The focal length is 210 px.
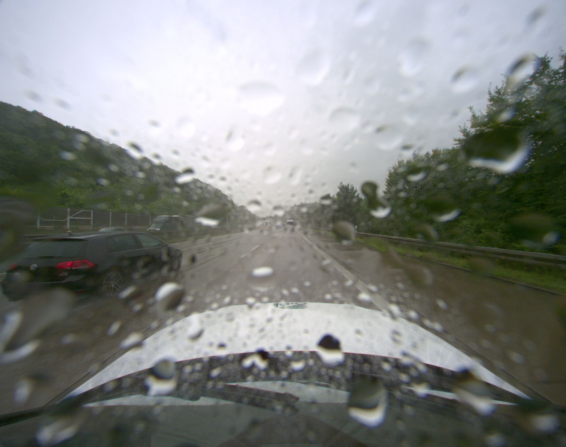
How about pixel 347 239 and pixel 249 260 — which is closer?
pixel 249 260

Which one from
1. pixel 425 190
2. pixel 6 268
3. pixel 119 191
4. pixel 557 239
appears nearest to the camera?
pixel 6 268

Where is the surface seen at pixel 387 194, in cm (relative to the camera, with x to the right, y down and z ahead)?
(985, -272, 2068)

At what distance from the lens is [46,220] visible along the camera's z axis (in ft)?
103

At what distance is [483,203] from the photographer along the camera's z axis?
11.1 m

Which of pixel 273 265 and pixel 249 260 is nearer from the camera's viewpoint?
pixel 273 265

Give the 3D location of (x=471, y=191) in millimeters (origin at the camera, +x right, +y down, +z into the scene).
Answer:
(11470, -1872, 13148)

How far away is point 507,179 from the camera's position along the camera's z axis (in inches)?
410

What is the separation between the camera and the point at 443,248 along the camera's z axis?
833cm

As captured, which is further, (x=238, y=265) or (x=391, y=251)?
(x=391, y=251)

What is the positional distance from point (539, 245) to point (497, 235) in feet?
5.91

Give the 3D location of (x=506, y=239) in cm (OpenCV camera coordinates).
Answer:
(1057, 82, 1017)

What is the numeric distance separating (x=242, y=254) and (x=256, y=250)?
5.91ft

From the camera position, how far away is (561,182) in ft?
24.9

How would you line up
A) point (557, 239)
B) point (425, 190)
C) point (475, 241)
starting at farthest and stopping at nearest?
point (425, 190)
point (475, 241)
point (557, 239)

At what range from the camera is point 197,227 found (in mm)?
27623

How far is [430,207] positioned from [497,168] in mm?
4764

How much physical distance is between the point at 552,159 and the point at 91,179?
2741 inches

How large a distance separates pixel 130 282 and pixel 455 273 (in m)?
8.78

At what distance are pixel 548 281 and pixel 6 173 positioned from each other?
9828 cm

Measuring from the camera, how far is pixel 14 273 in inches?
118

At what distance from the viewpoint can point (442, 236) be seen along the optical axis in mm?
13214

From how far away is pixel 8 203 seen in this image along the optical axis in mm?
27466
